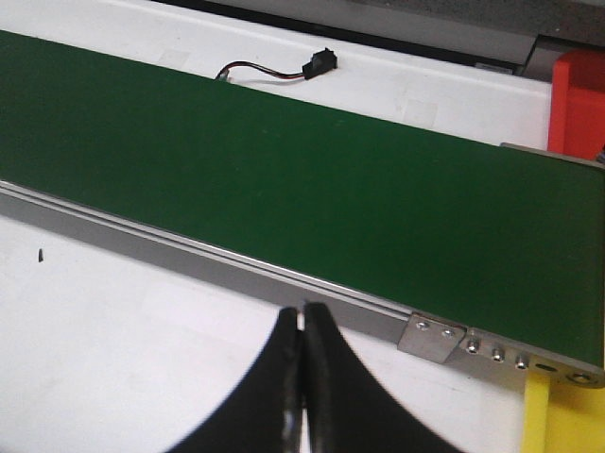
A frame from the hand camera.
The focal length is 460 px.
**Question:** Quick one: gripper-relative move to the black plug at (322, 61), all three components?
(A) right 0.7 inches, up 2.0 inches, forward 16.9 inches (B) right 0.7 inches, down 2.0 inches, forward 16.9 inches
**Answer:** (A)

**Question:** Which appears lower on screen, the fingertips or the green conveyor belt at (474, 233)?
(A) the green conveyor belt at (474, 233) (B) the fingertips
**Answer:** (B)

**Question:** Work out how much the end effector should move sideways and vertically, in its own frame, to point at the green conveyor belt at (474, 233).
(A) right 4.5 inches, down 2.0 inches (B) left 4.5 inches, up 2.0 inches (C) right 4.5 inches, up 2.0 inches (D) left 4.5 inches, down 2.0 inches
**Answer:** (A)

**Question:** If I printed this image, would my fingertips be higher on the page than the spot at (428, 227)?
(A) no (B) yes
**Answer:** (A)

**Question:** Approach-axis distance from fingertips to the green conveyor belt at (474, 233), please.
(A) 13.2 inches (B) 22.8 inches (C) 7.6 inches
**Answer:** (C)

